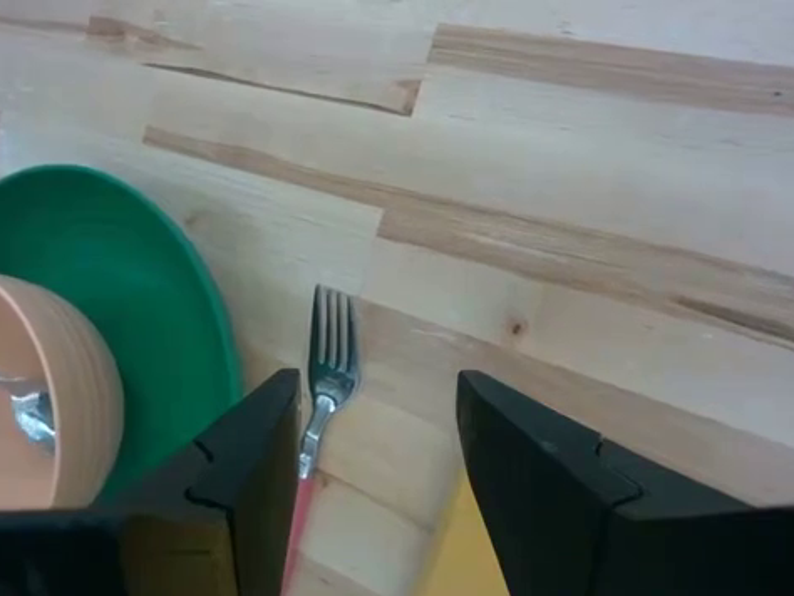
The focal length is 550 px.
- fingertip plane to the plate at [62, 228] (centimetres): 22.4
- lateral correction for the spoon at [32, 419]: left
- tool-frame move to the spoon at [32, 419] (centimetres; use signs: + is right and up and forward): [-19.3, -12.1, 17.8]
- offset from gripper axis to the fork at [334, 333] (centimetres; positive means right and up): [-1.4, -5.3]
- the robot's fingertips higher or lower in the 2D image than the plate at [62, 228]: lower
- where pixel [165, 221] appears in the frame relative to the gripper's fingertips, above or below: above
